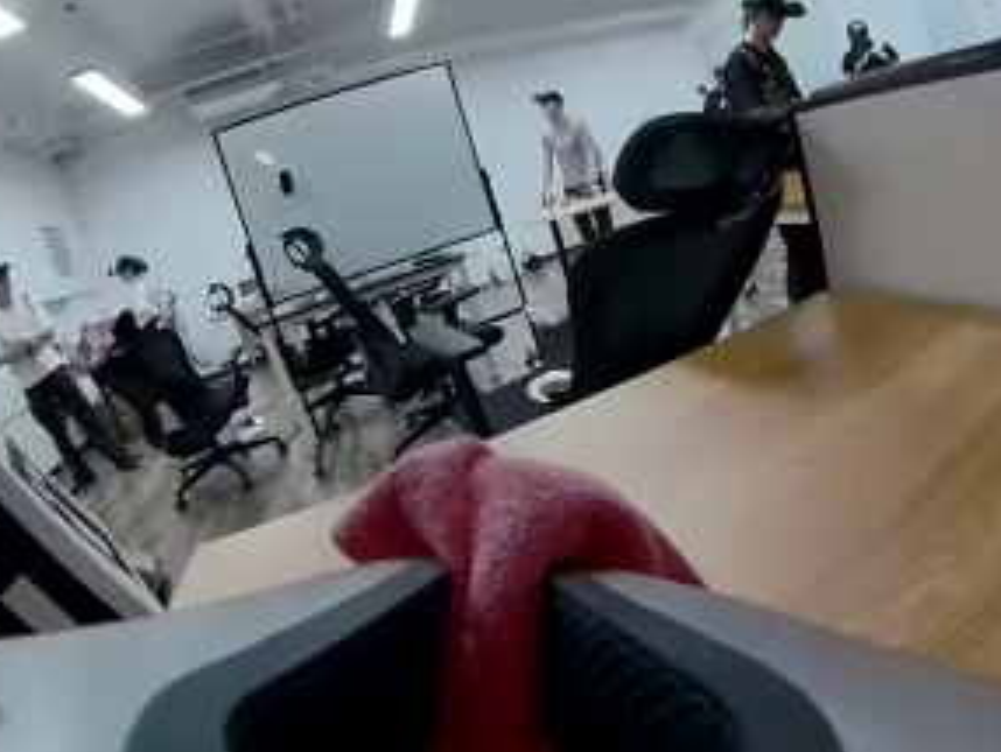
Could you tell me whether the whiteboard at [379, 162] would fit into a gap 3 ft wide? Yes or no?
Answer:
No.
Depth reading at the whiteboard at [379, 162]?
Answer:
8.3 ft.
